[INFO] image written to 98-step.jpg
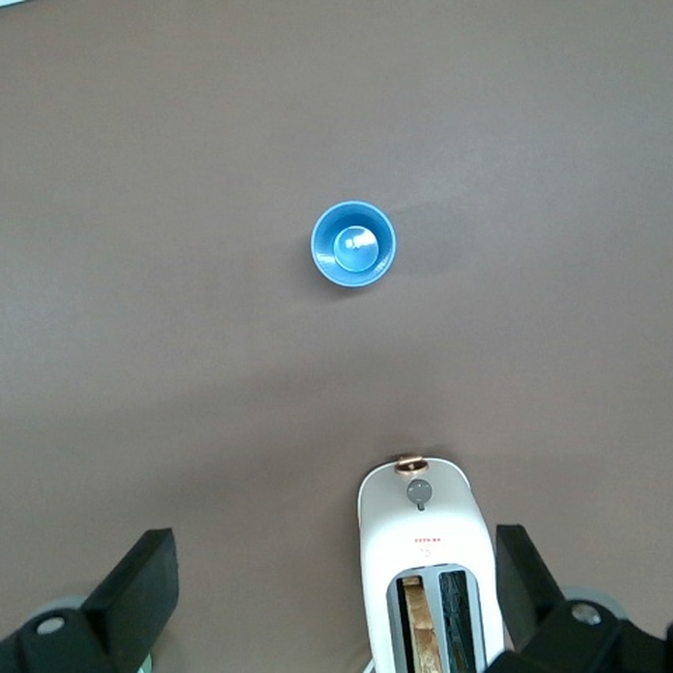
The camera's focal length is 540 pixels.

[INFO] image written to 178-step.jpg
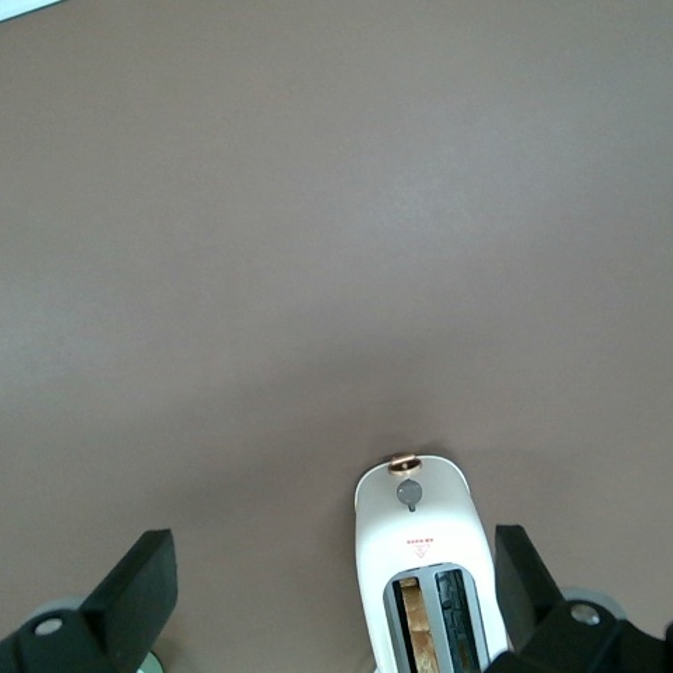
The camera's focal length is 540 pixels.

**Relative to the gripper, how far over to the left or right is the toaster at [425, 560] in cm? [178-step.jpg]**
right by 6.3 centimetres

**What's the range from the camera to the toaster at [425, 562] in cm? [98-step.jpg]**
50.5 centimetres

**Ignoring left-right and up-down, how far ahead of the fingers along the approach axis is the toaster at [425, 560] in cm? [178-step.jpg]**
31.7 centimetres

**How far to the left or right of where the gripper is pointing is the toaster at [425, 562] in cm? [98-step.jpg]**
right by 6.3 centimetres

